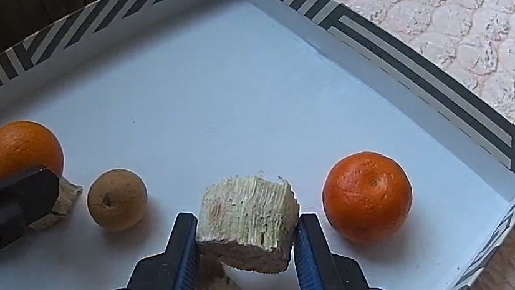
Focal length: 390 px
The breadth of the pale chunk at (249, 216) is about 3 centimeters.
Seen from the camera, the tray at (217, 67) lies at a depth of 21 centimeters.
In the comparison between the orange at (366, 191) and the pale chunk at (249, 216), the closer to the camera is the pale chunk.
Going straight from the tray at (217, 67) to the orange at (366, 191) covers 12 centimeters.
